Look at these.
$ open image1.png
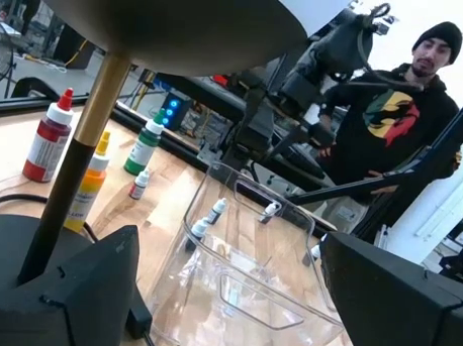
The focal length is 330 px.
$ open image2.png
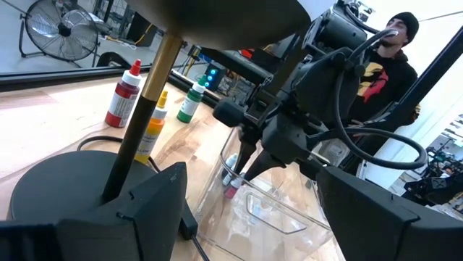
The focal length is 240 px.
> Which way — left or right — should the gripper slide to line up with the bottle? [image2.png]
left
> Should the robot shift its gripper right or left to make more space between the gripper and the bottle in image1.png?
right
